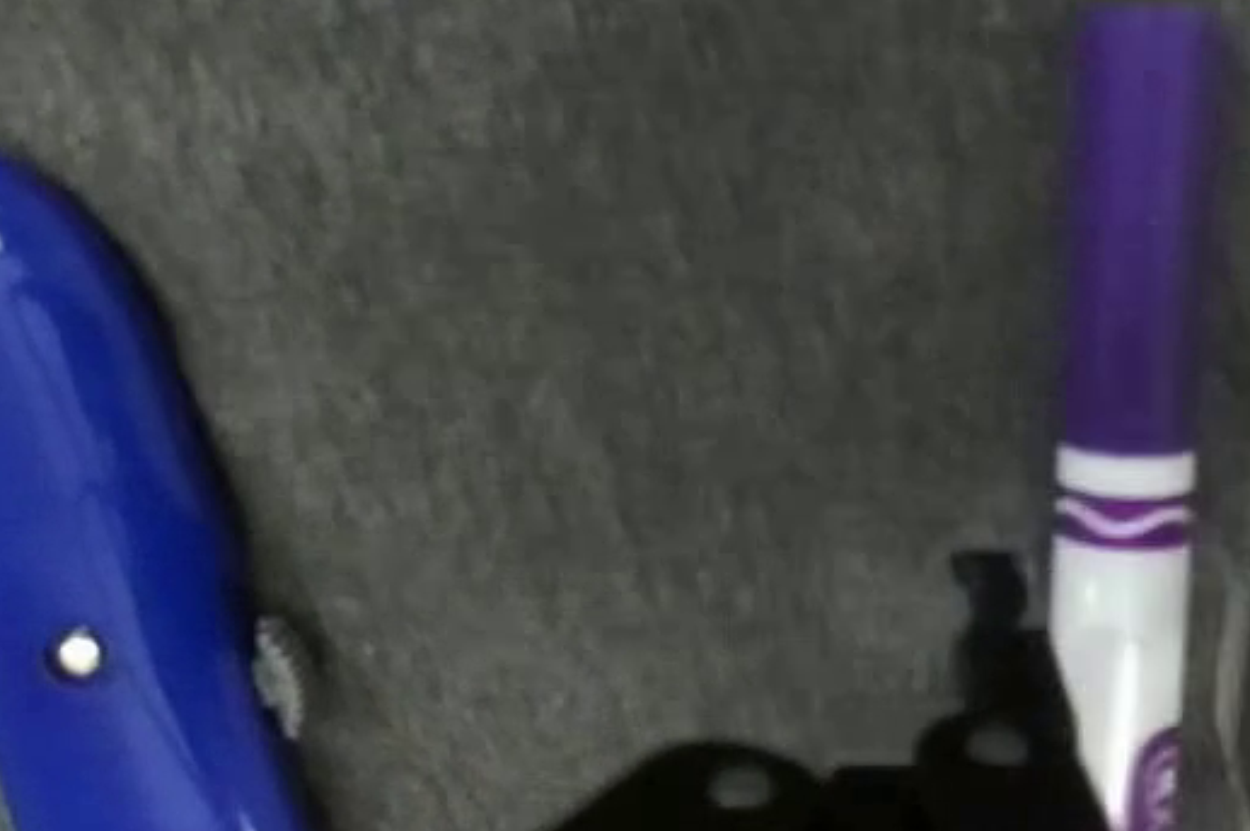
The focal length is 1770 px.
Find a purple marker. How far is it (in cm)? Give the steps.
Position in the image: (1152, 61)
Endpoints: (1061, 432), (1194, 438)
Size in pixels = sqrt((1194 - 1061)^2 + (438 - 432)^2) = 133 px
Real size ≈ 1.3 cm
Depth = focal length * real size / size in pixels = 1770 * 1.3 / 133 = 17.3 cm
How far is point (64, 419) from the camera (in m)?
0.183
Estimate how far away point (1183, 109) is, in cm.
17.6
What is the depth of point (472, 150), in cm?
18.8
